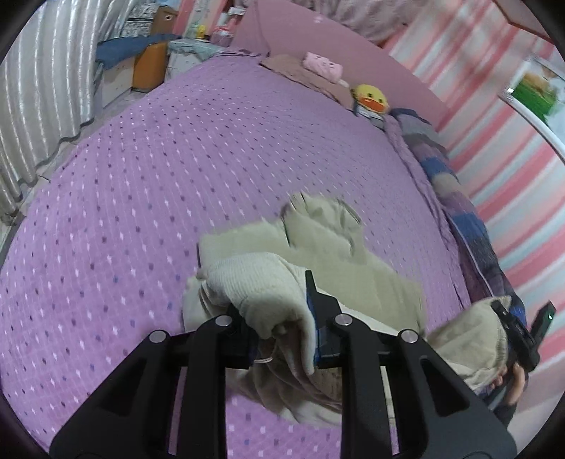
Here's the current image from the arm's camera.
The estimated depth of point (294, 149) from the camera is 664 millimetres.
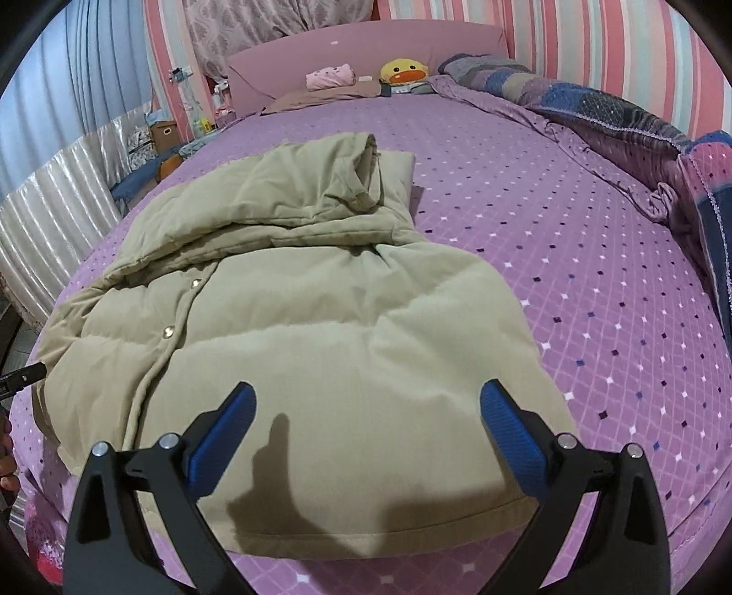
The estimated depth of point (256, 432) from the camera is 134 millimetres.
